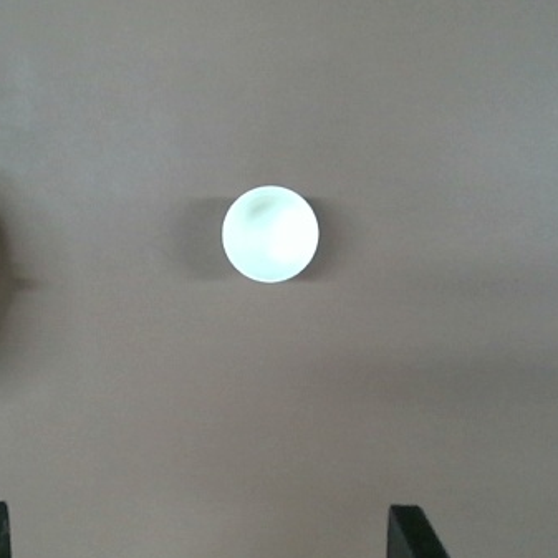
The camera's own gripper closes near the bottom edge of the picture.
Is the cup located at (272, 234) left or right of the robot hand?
Confirmed: right.
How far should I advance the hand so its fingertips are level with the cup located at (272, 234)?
About 14.8 in along the axis.
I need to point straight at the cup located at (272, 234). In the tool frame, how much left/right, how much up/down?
You'd move 1.5 in right and 3.2 in up.
